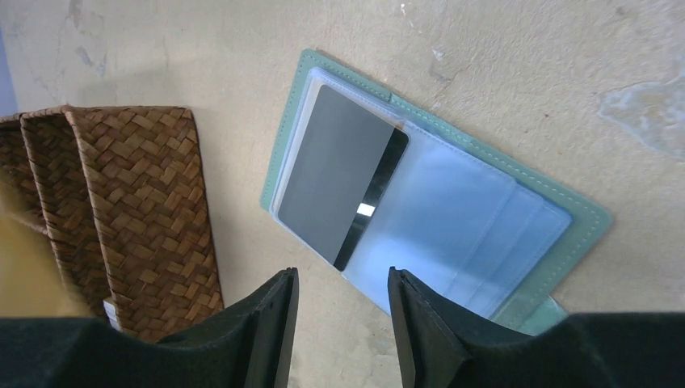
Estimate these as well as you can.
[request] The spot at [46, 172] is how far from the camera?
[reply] The depth is 28.0 centimetres.
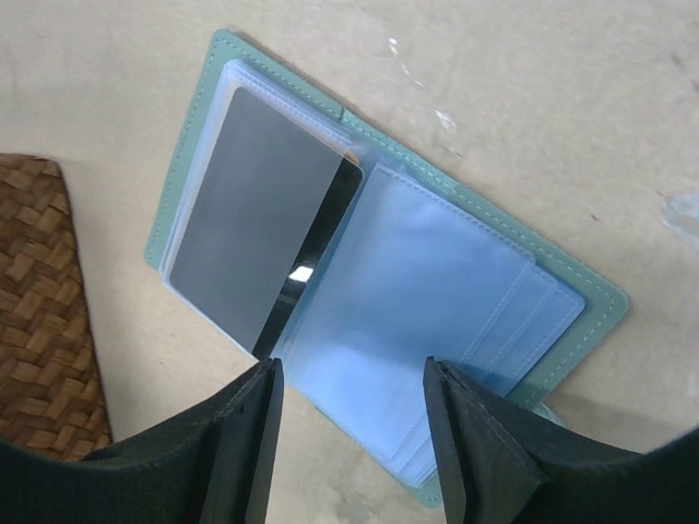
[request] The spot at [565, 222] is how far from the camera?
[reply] The depth is 13.2 centimetres.
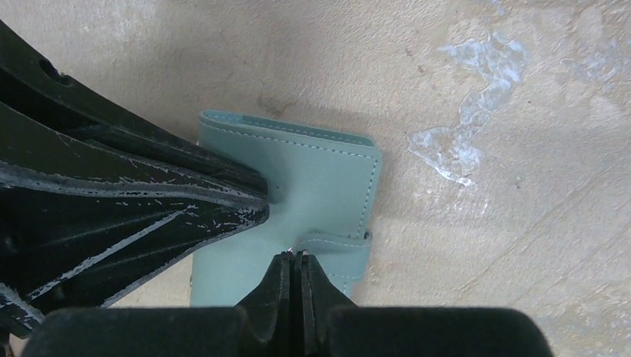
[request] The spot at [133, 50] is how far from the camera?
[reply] The depth is 16.0 centimetres.
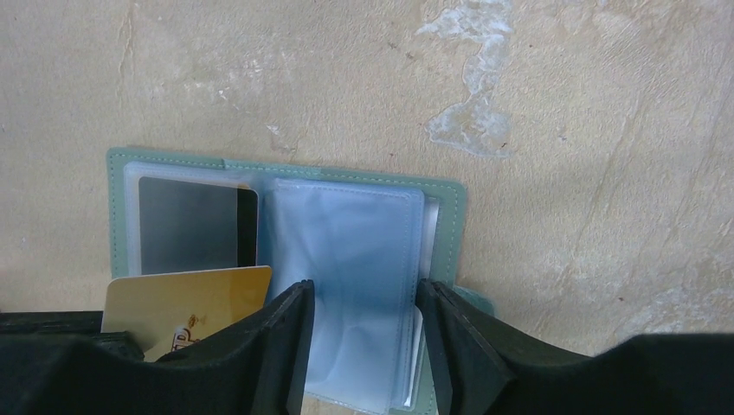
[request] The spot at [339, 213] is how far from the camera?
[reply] The depth is 15.4 centimetres.
